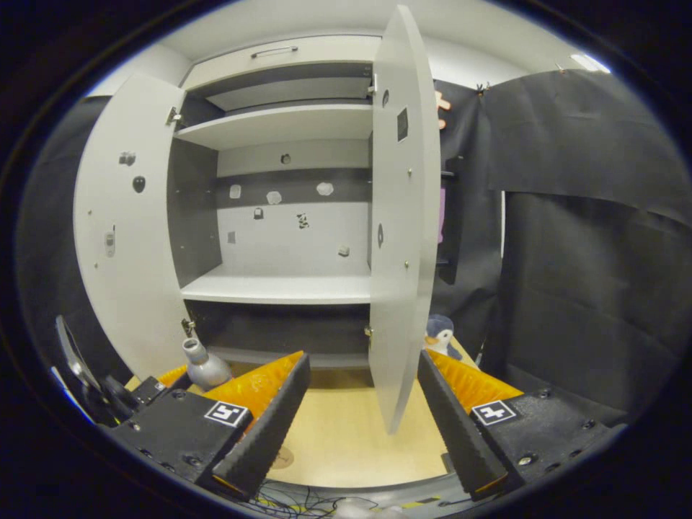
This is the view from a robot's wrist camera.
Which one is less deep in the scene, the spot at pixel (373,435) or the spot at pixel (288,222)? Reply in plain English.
The spot at pixel (373,435) sits closer.
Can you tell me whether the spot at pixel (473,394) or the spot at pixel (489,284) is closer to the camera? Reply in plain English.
the spot at pixel (473,394)
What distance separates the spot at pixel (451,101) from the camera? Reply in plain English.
Close to 30.8 in.
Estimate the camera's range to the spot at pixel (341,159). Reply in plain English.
The spot at pixel (341,159) sits about 24.6 in away.
